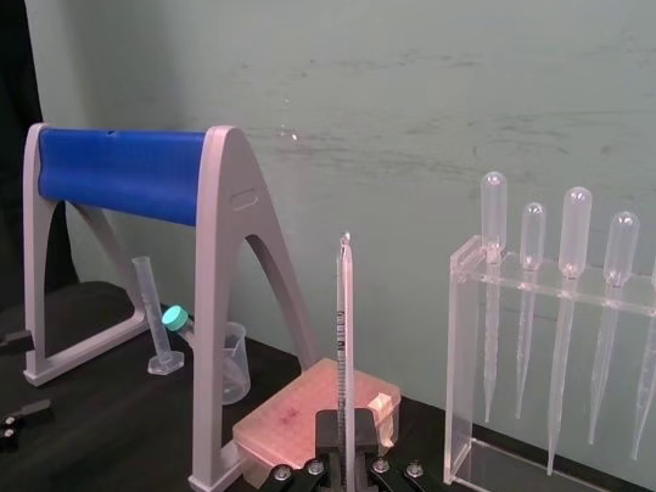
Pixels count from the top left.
Looking at this photo, what's the depth of the point at (x=308, y=439), in inches? Answer in JSON.
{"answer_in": 13.9}
Out of the point at (x=121, y=261) and the point at (x=69, y=487), which one is the farther away? Answer in JSON.
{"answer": "point at (x=121, y=261)"}
Which is the far one, the point at (x=466, y=484) or the point at (x=63, y=152)? Answer in JSON.
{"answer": "point at (x=63, y=152)"}
Depth of the point at (x=50, y=312) from the viewer, in inches? Answer in JSON.
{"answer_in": 27.4}
What's the range from the camera to the point at (x=100, y=462), in inches? Answer in JSON.
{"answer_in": 16.4}
What's the distance between the point at (x=466, y=484) and the point at (x=69, y=487), in inches? Answer in JSON.
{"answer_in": 12.8}
Quick check: how far is the point at (x=100, y=462) from the point at (x=308, y=439), in inches? Answer in JSON.
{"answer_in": 8.1}
